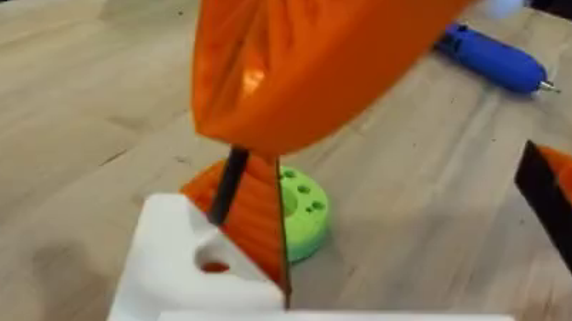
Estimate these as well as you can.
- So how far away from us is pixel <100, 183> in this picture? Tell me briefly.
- Roughly 37.4 centimetres.
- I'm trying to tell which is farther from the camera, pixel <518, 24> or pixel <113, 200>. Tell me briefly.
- Pixel <518, 24>, I'd say.
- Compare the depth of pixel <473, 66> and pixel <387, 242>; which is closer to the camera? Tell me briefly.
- Looks like pixel <387, 242>.
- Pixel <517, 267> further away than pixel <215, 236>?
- Yes
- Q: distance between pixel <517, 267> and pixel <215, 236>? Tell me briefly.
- About 30.8 centimetres apart.
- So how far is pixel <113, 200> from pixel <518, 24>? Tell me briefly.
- Somewhere around 63.7 centimetres.
